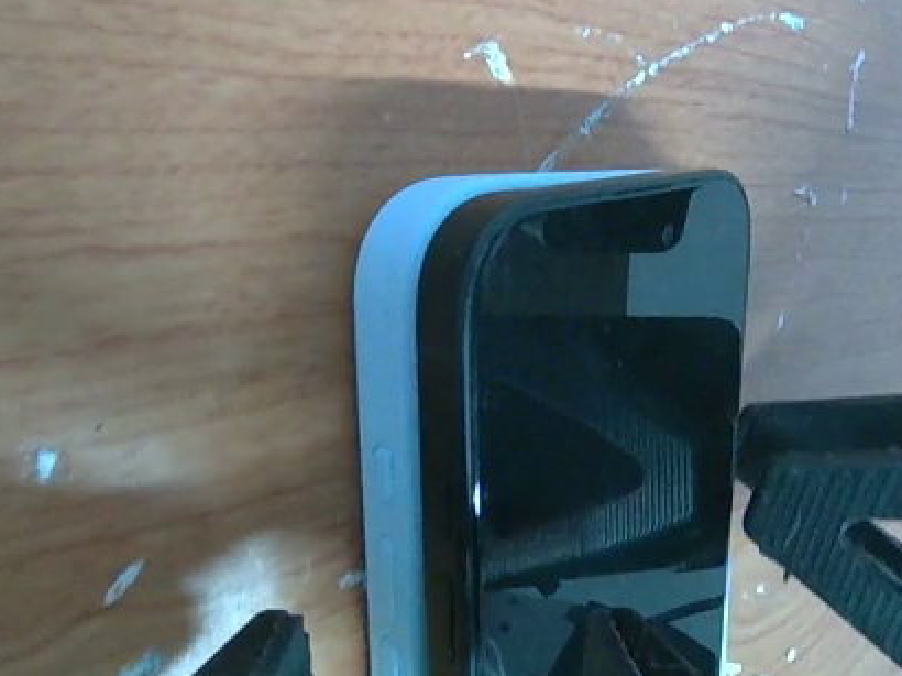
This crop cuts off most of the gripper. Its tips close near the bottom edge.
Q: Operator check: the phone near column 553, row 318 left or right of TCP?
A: Right.
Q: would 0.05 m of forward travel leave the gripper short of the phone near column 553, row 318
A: No.
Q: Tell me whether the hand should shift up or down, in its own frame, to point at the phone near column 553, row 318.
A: Up.
